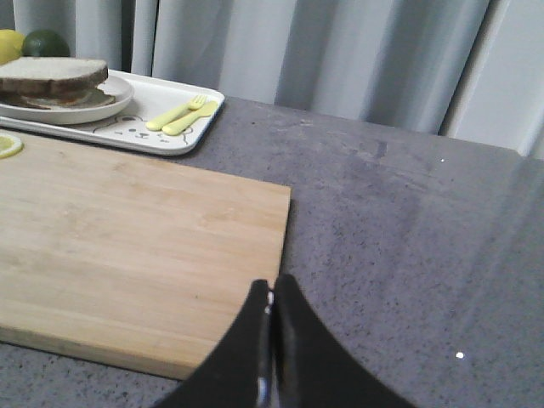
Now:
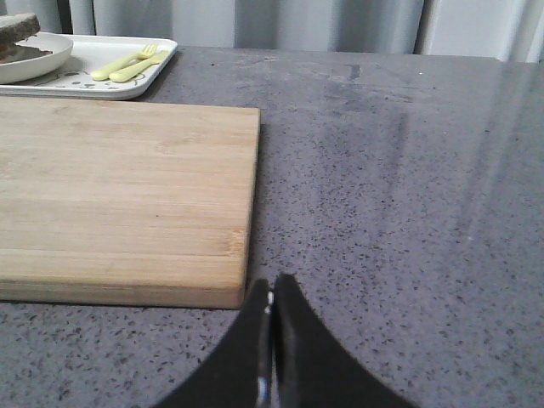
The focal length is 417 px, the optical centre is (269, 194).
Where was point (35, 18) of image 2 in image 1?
[105, 67]
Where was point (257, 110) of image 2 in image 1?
[288, 189]
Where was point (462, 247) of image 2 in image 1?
[449, 364]
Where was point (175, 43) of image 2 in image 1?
[222, 96]
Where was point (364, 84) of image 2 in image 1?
[388, 166]
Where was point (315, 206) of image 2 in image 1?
[328, 298]
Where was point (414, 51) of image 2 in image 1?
[440, 132]
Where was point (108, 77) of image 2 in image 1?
[161, 129]
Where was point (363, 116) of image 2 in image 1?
[382, 204]
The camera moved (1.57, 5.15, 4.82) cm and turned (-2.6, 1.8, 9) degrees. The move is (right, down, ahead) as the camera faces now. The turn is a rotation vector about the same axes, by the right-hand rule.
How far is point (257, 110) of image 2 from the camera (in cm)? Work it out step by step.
In image 1: (288, 189)
Lens distortion: small
Without the rotation = (288, 189) rotated by (2.6, -1.8, -9) degrees = (272, 168)
Disparity in y = 168 - 110 = 58 px
Pixels from centre = 168 - 194 = -26 px
Depth = (focal length * move down - pixels from centre * move ahead) / disparity = (417 * 5.15 - (-26) * 4.82) / 58 = (2147.55 - (-125.32)) / 58 = 2272.87 / 58 = 39.2 cm
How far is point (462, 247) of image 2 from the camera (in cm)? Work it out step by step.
In image 1: (449, 364)
Lens distortion: small
Without the rotation = (449, 364) rotated by (2.6, -1.8, -9) degrees = (453, 312)
Disparity in y = 312 - 247 = 65 px
Pixels from centre = 312 - 194 = 118 px
Depth = (focal length * move down - pixels from centre * move ahead) / disparity = (417 * 5.15 - 118 * 4.82) / 65 = (2147.55 - 568.76) / 65 = 1578.79 / 65 = 24.3 cm
